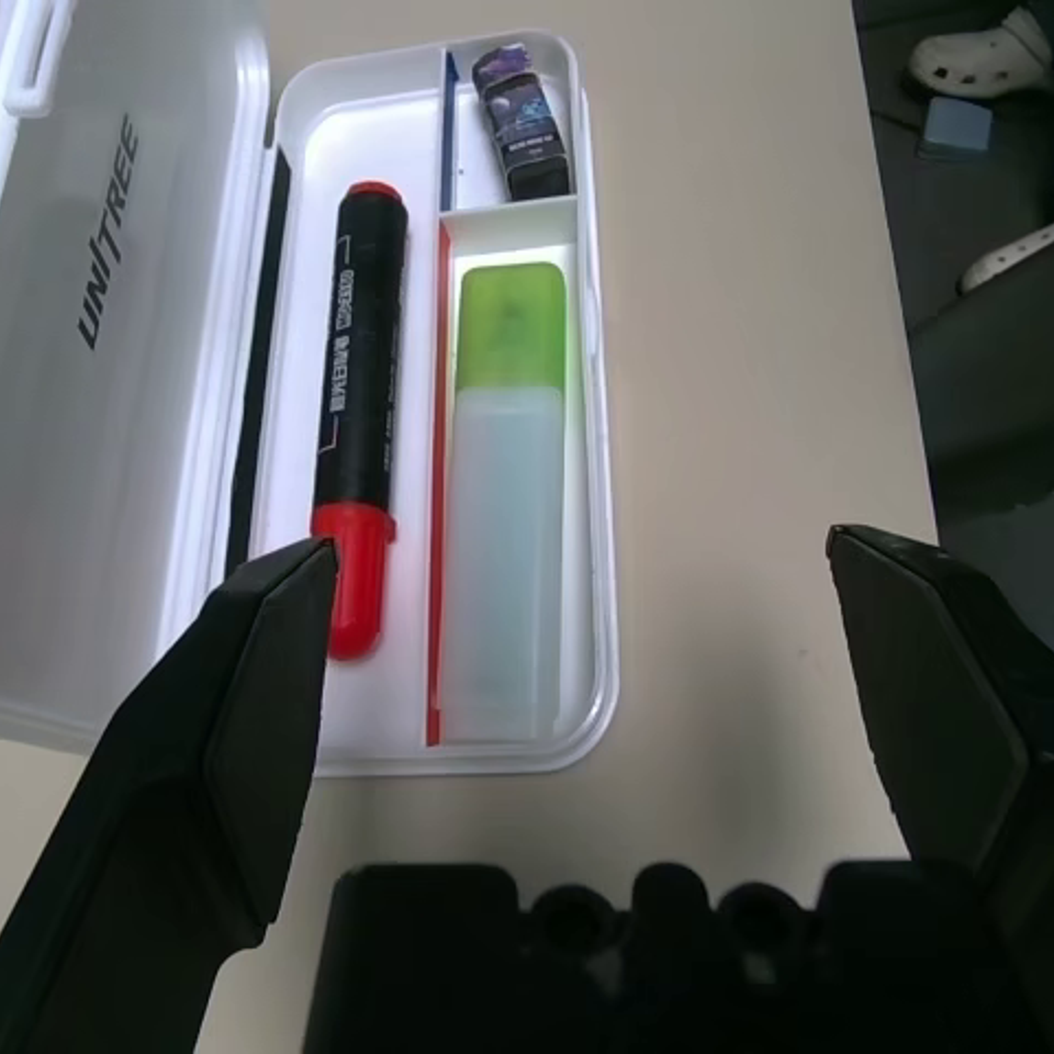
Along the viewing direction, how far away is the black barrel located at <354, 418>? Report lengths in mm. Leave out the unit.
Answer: 205
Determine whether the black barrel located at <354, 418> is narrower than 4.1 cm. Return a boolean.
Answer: True
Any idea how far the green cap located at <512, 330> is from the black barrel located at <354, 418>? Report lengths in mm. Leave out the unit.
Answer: 45
